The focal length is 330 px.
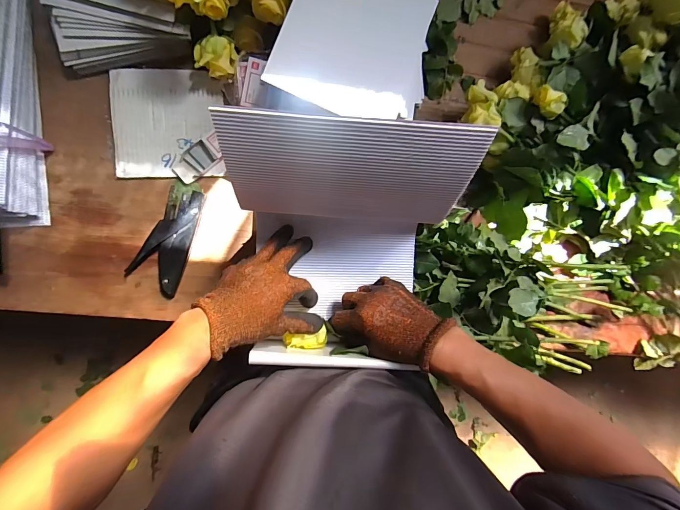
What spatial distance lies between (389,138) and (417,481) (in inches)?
10.47

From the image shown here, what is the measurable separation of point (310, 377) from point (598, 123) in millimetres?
552

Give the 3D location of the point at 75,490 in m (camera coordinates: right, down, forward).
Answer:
(-0.194, 0.173, 0.245)

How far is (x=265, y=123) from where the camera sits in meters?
0.271

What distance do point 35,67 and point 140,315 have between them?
36.9 centimetres

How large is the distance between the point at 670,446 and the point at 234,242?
2.311 metres

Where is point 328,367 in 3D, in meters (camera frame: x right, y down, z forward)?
(-0.014, 0.128, 0.380)

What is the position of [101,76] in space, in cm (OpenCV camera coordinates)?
(-34.1, -25.5, 47.6)

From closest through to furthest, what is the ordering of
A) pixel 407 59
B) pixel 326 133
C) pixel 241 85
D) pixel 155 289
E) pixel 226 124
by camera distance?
pixel 226 124
pixel 326 133
pixel 407 59
pixel 241 85
pixel 155 289

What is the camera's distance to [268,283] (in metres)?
0.335

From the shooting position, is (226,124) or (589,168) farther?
(589,168)

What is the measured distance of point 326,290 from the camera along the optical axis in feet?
1.450

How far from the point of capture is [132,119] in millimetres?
489

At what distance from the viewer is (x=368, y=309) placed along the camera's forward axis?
36.8 centimetres

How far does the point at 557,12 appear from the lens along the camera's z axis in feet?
1.788

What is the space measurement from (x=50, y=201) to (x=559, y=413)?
675 millimetres

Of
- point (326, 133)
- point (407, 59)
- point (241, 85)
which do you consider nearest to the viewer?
point (326, 133)

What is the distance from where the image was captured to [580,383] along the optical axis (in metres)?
1.570

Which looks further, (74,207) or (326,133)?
(74,207)

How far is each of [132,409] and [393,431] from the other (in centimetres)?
21.8

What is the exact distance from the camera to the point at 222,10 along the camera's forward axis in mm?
427

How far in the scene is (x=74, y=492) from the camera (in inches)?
9.63

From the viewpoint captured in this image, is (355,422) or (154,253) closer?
(355,422)
